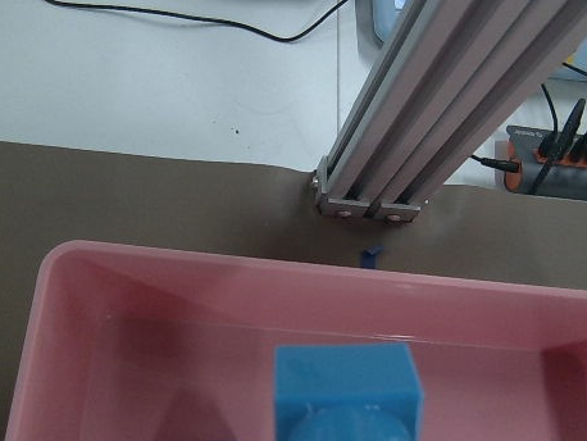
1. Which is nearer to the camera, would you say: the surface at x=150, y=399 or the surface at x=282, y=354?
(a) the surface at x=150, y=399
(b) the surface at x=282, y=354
b
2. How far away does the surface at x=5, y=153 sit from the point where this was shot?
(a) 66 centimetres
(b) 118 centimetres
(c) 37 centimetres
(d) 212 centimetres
c
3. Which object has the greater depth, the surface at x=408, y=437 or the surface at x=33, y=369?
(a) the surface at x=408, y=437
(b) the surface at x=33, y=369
b
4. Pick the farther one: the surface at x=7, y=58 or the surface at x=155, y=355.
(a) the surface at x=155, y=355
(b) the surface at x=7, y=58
b
